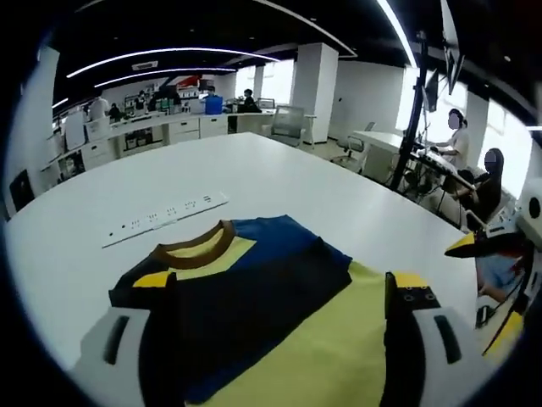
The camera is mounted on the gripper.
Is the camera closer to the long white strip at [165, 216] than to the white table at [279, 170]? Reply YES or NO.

YES

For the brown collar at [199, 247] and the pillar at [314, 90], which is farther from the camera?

the pillar

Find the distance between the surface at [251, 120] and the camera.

301 centimetres

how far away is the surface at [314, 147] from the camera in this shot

394 centimetres

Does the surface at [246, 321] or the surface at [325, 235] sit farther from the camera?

the surface at [325, 235]

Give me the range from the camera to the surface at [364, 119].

382 centimetres

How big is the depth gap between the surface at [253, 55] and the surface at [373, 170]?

149 centimetres

